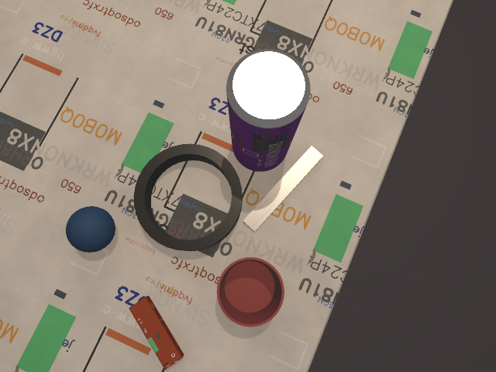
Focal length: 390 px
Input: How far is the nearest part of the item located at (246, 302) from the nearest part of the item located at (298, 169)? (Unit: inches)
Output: 1.0 inches
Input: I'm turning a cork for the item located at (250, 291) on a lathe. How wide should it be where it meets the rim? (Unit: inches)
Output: 1.9 inches
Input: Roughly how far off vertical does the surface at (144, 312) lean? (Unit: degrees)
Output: 90°
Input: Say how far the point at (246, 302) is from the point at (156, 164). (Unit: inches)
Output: 5.7 inches
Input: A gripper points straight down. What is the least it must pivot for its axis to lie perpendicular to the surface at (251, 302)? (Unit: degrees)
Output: 0°
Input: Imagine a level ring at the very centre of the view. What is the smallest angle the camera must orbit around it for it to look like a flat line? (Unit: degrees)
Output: 80°
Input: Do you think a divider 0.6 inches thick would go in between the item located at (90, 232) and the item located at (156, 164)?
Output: yes
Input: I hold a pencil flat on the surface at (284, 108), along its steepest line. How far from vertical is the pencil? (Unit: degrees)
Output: 90°
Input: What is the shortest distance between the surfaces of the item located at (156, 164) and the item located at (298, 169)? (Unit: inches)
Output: 0.2 inches
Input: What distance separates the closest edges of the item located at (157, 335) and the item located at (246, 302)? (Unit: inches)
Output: 2.1 inches
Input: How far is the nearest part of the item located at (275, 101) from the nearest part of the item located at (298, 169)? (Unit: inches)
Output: 0.4 inches
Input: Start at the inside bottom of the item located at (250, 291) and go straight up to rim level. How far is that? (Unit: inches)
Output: 2.0 inches
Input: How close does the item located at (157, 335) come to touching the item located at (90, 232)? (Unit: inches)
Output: 2.2 inches
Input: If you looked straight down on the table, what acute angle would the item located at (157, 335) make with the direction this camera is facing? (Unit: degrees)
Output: 37°
